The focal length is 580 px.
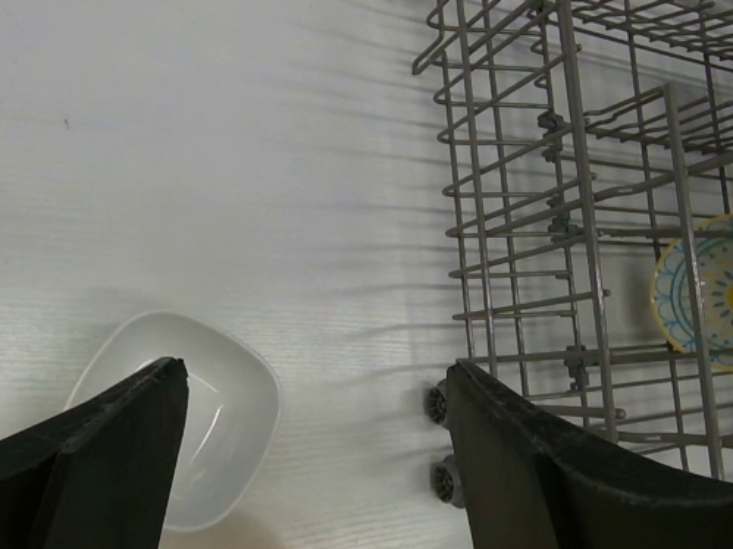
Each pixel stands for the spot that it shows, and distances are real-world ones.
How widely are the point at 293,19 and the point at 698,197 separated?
1.342ft

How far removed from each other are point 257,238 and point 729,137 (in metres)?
0.47

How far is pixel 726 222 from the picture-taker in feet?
1.52

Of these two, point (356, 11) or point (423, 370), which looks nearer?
point (423, 370)

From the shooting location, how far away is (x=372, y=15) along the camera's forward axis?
0.45 meters

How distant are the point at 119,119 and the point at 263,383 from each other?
182 millimetres

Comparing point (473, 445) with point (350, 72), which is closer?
point (473, 445)

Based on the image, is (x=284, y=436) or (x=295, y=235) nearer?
(x=284, y=436)

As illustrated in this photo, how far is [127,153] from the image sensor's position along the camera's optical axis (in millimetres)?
344

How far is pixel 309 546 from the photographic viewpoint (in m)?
0.35

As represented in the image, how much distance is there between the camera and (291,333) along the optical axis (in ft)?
1.22

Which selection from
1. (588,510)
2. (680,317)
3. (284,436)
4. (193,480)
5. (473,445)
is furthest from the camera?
(680,317)

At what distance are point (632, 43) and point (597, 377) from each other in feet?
0.99

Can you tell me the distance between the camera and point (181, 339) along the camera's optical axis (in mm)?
309

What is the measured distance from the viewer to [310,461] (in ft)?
1.18

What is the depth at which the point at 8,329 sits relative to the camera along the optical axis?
0.30 m

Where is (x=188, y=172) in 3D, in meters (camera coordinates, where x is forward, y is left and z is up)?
(0.359, 0.112, 0.064)

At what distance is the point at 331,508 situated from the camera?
360mm

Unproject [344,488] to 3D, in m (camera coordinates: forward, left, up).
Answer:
(0.367, 0.015, -0.139)

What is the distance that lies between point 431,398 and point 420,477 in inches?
2.17

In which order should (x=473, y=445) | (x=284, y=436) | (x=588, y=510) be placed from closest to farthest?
(x=588, y=510) → (x=473, y=445) → (x=284, y=436)

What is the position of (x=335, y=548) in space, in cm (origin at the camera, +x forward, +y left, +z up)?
(35.6, 2.0, -17.5)

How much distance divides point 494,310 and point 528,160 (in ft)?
0.48
